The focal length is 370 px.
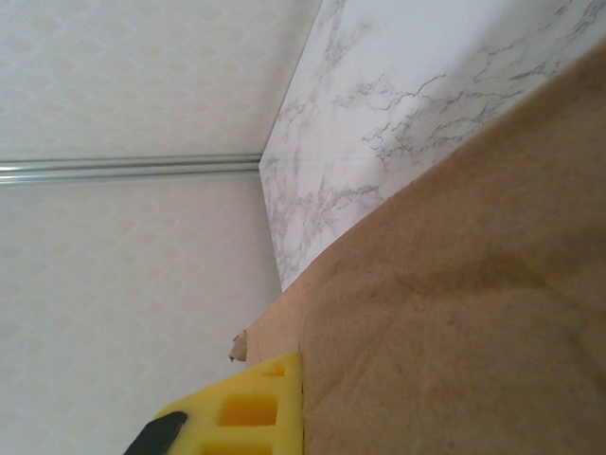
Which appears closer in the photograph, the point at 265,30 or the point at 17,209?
the point at 265,30

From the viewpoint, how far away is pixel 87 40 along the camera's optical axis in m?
0.444

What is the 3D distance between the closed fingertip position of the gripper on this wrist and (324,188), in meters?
0.393

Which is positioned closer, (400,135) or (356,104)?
(400,135)

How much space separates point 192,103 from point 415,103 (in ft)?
1.396

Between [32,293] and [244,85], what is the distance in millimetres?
499

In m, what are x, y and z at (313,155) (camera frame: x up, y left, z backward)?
(0.099, -0.015, -0.495)

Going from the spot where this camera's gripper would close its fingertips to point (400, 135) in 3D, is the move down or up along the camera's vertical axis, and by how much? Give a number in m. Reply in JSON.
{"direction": "up", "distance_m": 0.117}

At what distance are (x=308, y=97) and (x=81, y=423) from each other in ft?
2.001

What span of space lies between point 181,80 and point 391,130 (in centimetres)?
36.4

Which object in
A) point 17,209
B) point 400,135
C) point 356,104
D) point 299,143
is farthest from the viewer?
point 17,209

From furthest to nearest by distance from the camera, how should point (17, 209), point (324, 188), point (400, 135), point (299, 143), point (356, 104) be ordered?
point (17, 209), point (299, 143), point (324, 188), point (356, 104), point (400, 135)

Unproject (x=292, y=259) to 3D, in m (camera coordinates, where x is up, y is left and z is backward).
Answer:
(-0.048, 0.018, -0.628)

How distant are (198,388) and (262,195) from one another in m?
0.402

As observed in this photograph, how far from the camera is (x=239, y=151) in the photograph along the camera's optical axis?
0.793 meters

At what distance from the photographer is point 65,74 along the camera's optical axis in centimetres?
48.6

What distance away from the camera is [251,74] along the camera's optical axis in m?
0.568

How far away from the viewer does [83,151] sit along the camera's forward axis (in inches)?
26.28

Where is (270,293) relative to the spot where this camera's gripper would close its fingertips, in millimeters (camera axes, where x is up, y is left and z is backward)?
(-90, 66, -656)

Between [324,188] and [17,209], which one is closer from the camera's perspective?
[324,188]

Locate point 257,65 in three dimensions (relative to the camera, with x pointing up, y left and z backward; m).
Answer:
(0.245, 0.068, -0.552)

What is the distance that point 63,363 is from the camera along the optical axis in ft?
1.993

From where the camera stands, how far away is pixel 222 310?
28.07 inches

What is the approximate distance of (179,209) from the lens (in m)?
0.753

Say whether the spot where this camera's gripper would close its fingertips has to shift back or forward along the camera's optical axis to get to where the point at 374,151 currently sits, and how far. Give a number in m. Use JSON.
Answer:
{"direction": "forward", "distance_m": 0.262}

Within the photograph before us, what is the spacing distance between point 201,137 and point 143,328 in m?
0.367

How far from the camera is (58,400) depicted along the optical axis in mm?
588
